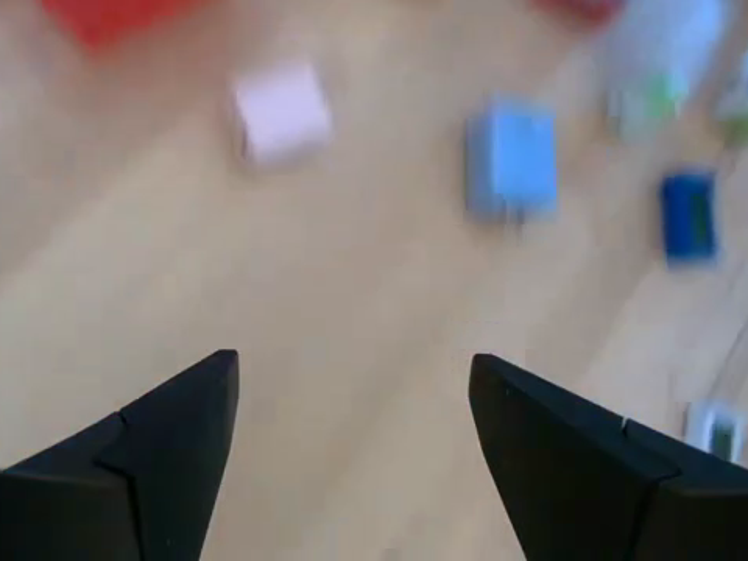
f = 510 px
> Edge to edge, how wide is the pink block at x=281, y=114, in mm? Number only.
43
> Give me the depth of the pink block at x=281, y=114. In mm, please. Number only.
244
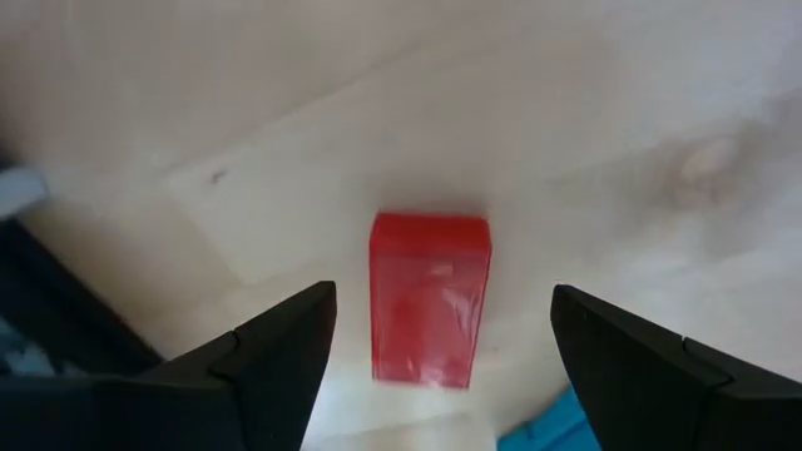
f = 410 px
> Edge to edge, how wide is the red block at x=427, y=312, in mm? Number only.
33
> Give me the depth of the red block at x=427, y=312. In mm, please. Number only.
120
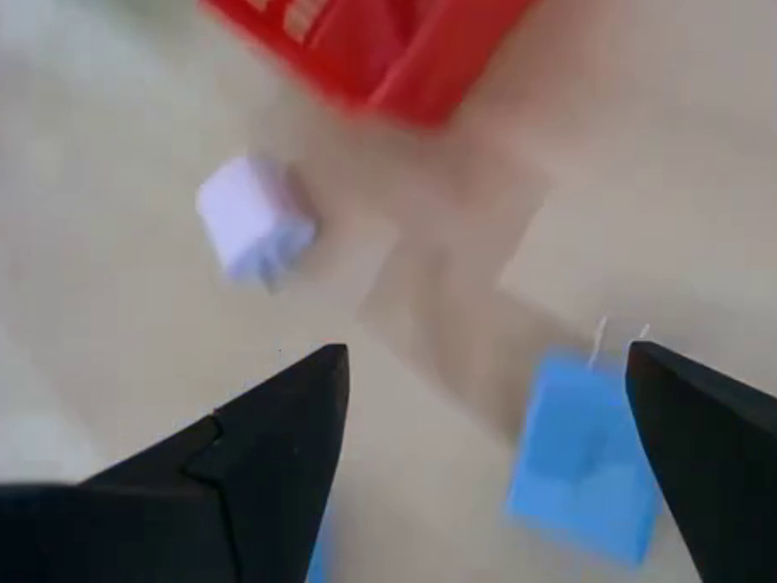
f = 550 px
> Give me the depth of the pink block at x=254, y=217. In mm, please. Number only.
239
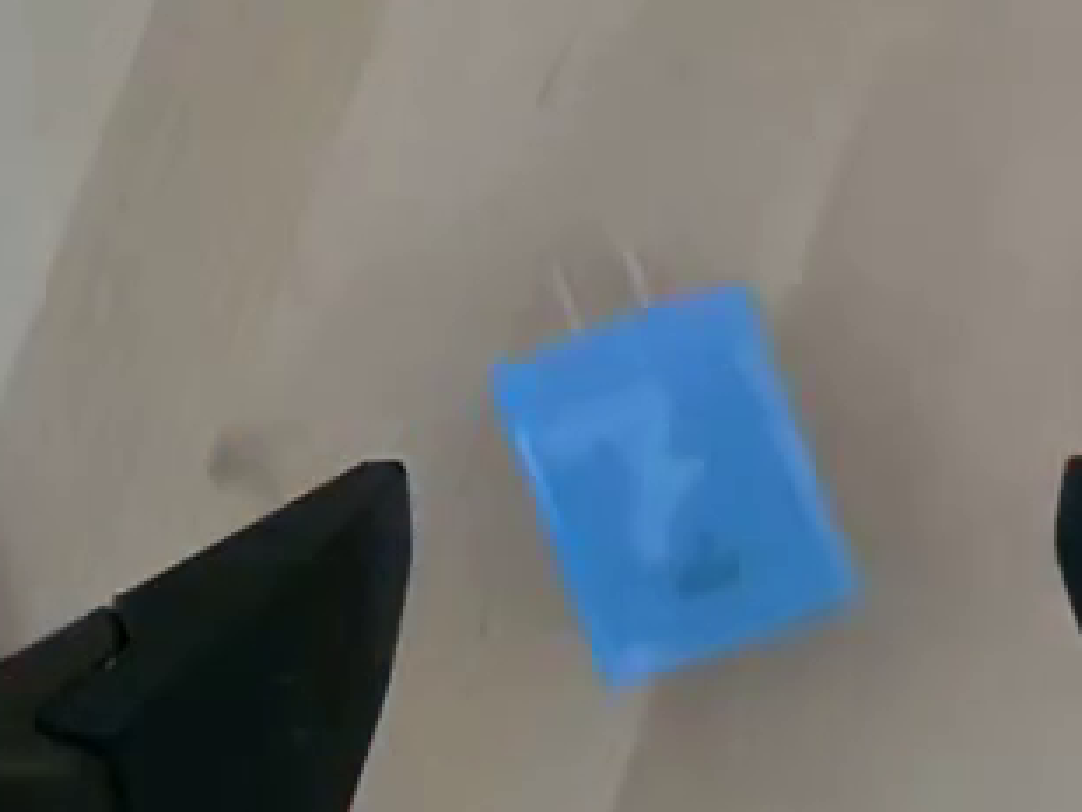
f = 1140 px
> Give me the depth of the blue charger block at x=674, y=488. In mm, please. Number only.
186
